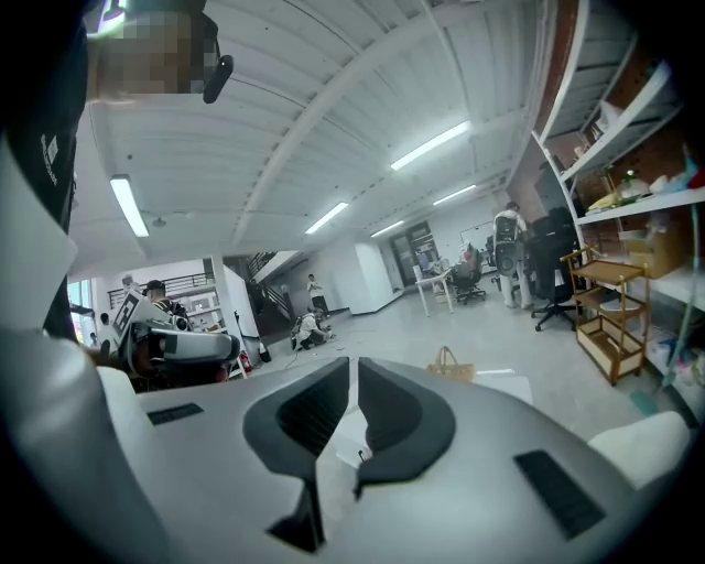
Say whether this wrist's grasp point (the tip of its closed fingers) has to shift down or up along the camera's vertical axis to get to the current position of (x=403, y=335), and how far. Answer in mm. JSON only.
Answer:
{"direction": "down", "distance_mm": 953}

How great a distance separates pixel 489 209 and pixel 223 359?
5838 mm

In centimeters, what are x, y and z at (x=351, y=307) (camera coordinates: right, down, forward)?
(-5.2, 103.8, 550.9)

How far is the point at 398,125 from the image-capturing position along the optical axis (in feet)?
5.550

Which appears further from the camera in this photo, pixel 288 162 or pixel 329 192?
pixel 329 192

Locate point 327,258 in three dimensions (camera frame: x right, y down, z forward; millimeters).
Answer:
(-894, -652, 5671)

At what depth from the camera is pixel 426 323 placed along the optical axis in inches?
112.79

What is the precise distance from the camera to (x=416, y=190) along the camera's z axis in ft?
12.301

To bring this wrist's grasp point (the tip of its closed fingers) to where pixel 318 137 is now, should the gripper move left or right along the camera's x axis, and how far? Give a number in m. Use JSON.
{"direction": "left", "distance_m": 0.416}

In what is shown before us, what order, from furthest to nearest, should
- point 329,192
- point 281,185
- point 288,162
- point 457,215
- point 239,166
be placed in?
point 457,215
point 329,192
point 281,185
point 288,162
point 239,166

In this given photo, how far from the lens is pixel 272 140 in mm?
1470

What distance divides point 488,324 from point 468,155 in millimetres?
3257

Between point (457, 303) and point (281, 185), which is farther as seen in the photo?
point (457, 303)

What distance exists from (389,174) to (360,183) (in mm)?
581

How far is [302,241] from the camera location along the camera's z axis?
4.862 metres

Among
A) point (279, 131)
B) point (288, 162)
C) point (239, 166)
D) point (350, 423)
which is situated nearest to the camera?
point (350, 423)

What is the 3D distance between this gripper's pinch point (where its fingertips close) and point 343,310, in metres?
5.676

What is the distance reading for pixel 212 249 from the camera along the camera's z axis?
3.015m

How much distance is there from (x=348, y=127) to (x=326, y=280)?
475.6cm

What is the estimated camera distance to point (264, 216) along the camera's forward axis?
2.915 m

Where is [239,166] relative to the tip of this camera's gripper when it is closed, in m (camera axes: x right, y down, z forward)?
(-1.440, -1.455, 1.523)

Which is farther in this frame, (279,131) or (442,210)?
(442,210)

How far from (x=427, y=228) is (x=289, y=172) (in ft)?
13.577

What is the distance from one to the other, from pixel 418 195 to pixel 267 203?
3738 millimetres

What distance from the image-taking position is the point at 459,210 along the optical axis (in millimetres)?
4230

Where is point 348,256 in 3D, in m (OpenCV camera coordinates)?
(-0.154, -0.666, 5.208)

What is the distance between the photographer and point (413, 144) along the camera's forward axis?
6.983 feet
